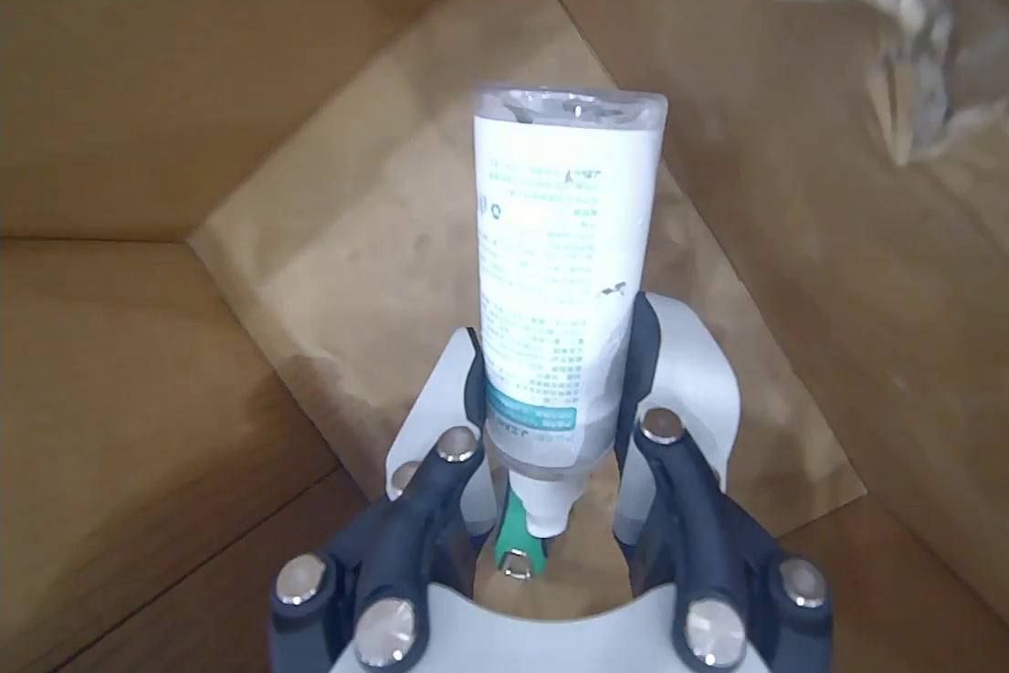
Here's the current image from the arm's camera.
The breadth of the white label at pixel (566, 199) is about four centimetres.
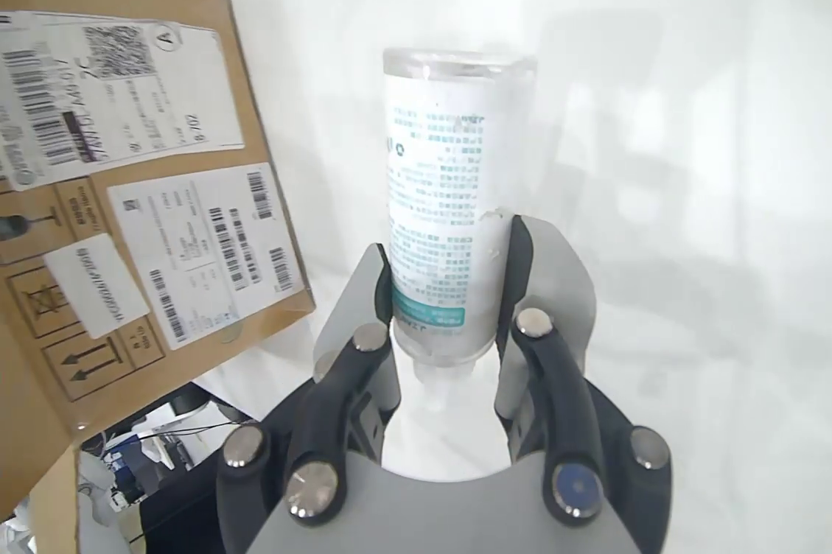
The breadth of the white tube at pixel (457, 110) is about three centimetres.
